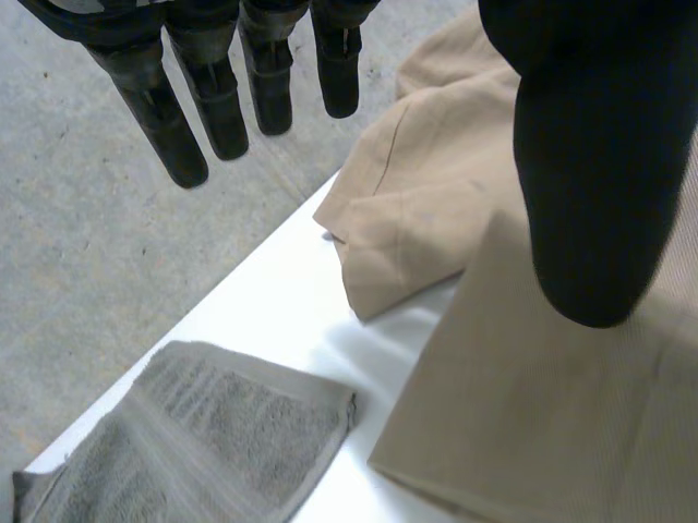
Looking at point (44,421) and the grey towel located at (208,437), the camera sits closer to the grey towel located at (208,437).
